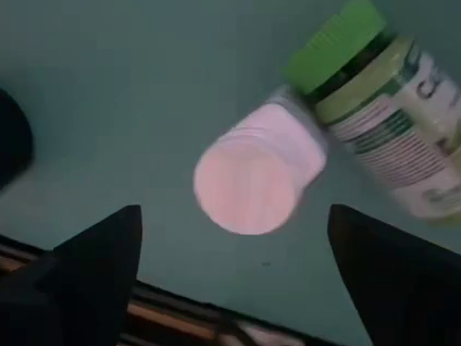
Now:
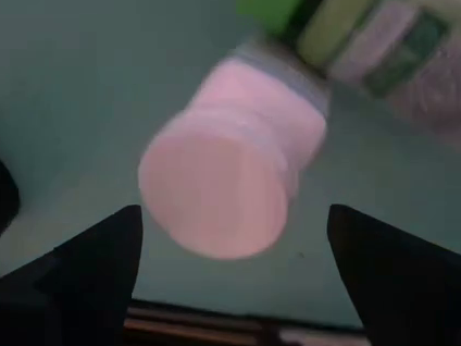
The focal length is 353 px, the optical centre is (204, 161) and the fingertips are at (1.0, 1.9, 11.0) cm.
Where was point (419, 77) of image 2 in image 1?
[388, 149]
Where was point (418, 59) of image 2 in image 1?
[391, 137]
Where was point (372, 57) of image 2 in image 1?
[364, 129]
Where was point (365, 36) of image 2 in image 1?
[363, 115]
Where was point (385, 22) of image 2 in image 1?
[378, 109]
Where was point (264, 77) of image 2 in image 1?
[293, 124]
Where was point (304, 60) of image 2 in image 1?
[318, 117]
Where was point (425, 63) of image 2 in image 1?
[394, 141]
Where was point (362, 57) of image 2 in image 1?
[358, 128]
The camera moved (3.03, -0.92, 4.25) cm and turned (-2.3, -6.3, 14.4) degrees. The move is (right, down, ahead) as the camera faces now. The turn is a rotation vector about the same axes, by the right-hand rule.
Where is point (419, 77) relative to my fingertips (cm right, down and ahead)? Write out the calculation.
Same point in image 1: (388, 149)
Lens distortion: small
Without the rotation = (388, 149) rotated by (2.3, 6.3, -14.4) degrees = (430, 80)
Shift in x = 430 − 419 = 11 px
Pixels from centre = 430 − 204 = 226 px
Depth = (focal length × move right − pixels from centre × move ahead) / shift = (353 × 3.03 − 226 × 4.25) / 11 = (1069.59 − 960.5) / 11 = 109.09 / 11 = 9.9 cm
Right of the camera = (x − centre x) × depth / focal length = (419 − 204) × 9.9 / 353 = 6.0 cm
Down from the camera = (y − centre y) × depth / focal length = (77 − 161) × 9.9 / 353 = -2.4 cm
Offset = (right, down, depth) − fingertips = (6.0, -2.4, 9.9) − (1.0, 1.9, 11.0) = (5.0, -4.3, -1.1) cm
Between the fingers? no
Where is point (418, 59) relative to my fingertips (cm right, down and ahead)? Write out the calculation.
Same point in image 1: (391, 137)
Lens distortion: small, but there's too little parallax to triangulate reliably
Depth ≈ 9.6 cm
Right of the camera = (x − centre x) × depth / focal length = (418 − 204) × 9.6 / 353 = 5.8 cm
Down from the camera = (y − centre y) × depth / focal length = (59 − 161) × 9.6 / 353 = -2.8 cm
Offset = (right, down, depth) − fingertips = (5.8, -2.8, 9.6) − (1.0, 1.9, 11.0) = (4.8, -4.7, -1.4) cm
Between the fingers? no
